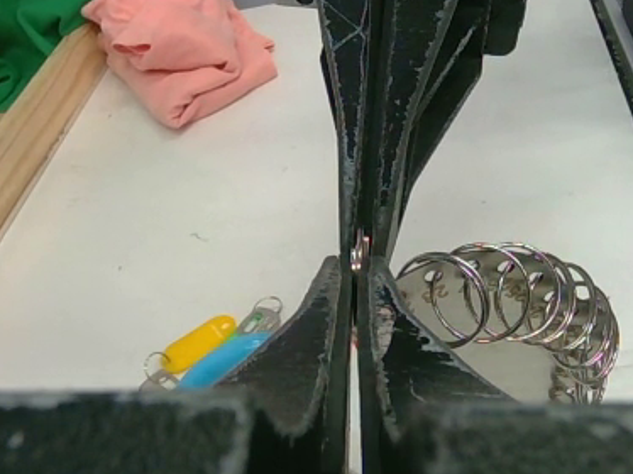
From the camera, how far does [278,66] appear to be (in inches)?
24.29

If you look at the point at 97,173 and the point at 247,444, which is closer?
the point at 247,444

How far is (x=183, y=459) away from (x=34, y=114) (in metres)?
0.623

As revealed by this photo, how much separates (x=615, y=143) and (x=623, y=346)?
16.1 centimetres

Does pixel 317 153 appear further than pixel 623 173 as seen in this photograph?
Yes

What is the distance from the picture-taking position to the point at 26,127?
583mm

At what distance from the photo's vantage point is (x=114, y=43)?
61.4 centimetres

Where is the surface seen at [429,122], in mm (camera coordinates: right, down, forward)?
(33, -34, 190)

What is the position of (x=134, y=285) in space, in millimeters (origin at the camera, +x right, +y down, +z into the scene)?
(-121, 31, 457)

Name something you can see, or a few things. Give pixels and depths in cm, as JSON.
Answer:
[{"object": "loose keys", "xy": [207, 342], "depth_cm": 40.0}, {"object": "tabletop", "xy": [153, 185], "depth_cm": 53.6}]

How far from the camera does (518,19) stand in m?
0.183

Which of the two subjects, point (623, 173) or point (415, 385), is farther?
point (623, 173)

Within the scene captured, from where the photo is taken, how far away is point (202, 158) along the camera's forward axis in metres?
0.543

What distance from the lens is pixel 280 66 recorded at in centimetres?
61.6

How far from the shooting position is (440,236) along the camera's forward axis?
1.342 feet

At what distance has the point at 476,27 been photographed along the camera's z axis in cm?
17.7

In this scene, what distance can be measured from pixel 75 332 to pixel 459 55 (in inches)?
13.45

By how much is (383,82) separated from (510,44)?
0.064 m
